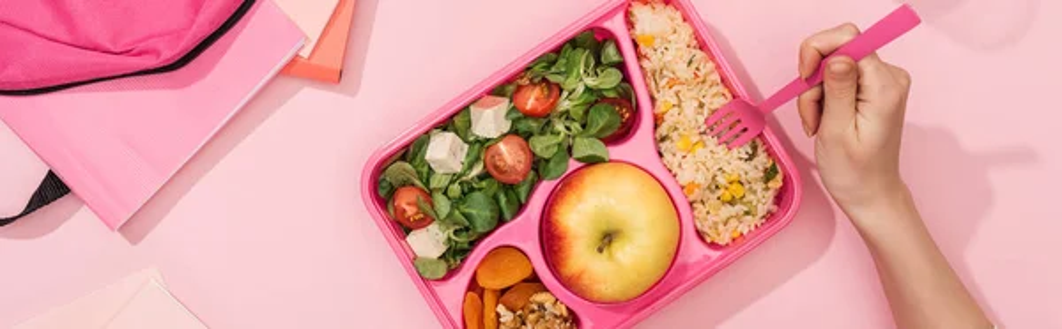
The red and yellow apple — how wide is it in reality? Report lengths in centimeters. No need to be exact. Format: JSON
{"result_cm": 8}

